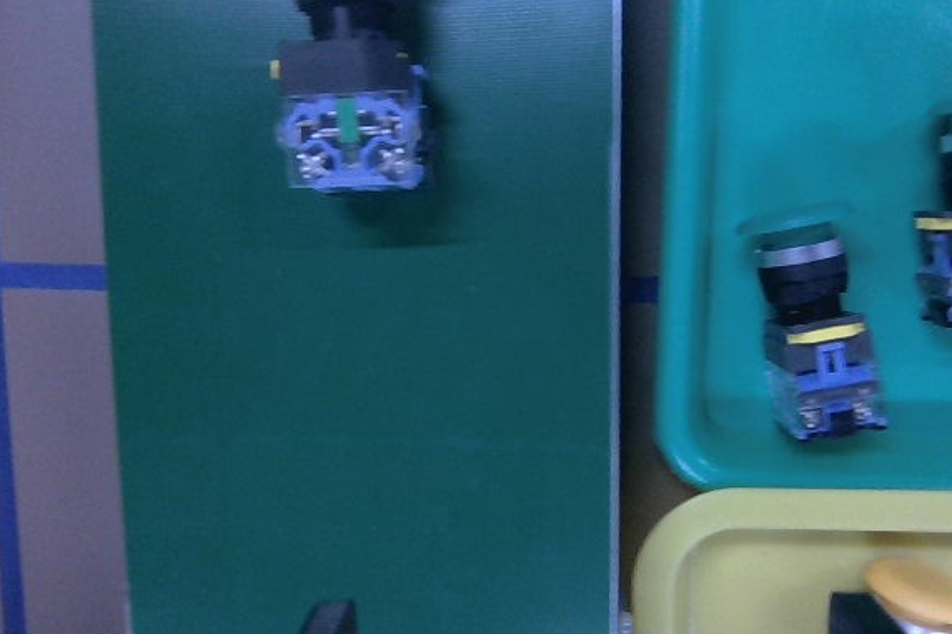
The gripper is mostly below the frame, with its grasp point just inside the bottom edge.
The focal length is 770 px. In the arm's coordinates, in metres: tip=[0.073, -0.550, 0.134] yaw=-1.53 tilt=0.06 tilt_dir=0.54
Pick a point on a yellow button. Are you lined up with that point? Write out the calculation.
Yellow button: at (917, 593)
Where the gripper would land: (578, 518)
Gap right in the picture ≈ 0.117 m
Gap up in the picture ≈ -0.040 m
Picture right, in the arm's axes = (cos(yaw), sin(yaw)) = (cos(-1.53), sin(-1.53)) = (0.041, -0.999)
Picture up, in the arm's axes = (-sin(yaw), cos(yaw)) = (0.999, 0.041)
Move = gap right · picture right + gap up · picture up = 0.117 · (0.041, -0.999) + (-0.040) · (0.999, 0.041) = (-0.035, -0.119) m
Target = tip + move = (0.073, -0.550) + (-0.035, -0.119) = (0.038, -0.669) m
Length of the move = √((-0.035)² + (-0.119)²) = 0.124 m
Lined up (within 0.02 m)? 0.124 ≥ 0.02, so no
